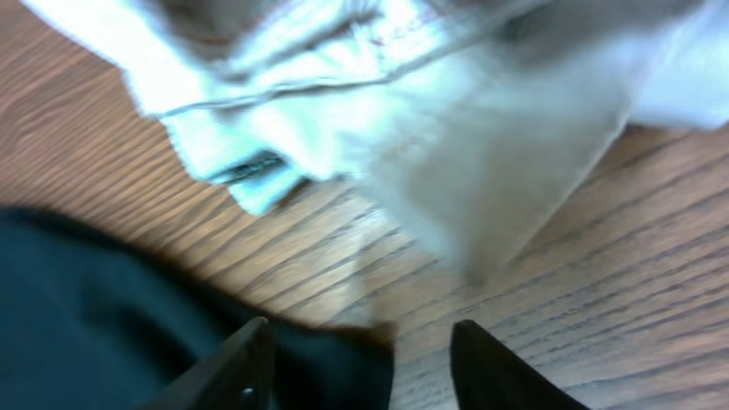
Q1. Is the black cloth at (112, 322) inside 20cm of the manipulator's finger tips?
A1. yep

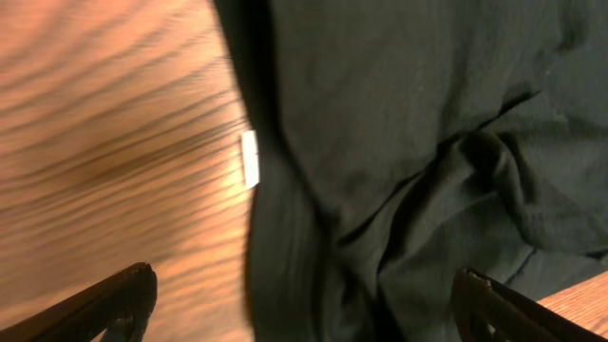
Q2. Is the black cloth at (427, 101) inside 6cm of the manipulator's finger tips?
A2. nope

